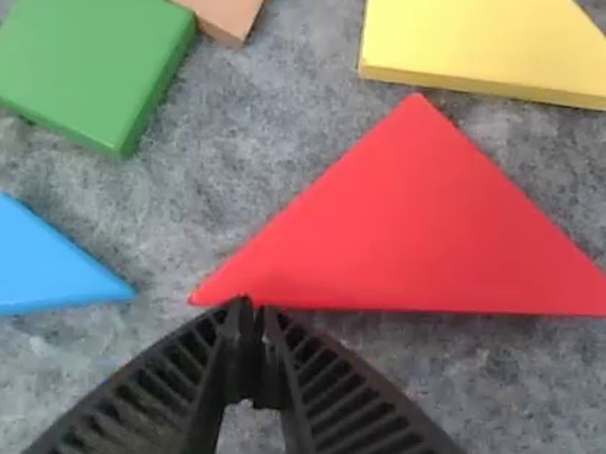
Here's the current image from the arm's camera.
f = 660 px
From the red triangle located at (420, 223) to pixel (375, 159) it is 1.6 centimetres.
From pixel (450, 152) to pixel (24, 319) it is 9.6 centimetres.
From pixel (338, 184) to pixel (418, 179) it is 1.7 centimetres.
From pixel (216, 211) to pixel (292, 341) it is 3.8 centimetres.
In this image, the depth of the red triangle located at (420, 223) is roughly 13.8 centimetres.
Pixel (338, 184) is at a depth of 13.8 centimetres.
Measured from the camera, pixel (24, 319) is 13.5 centimetres away.
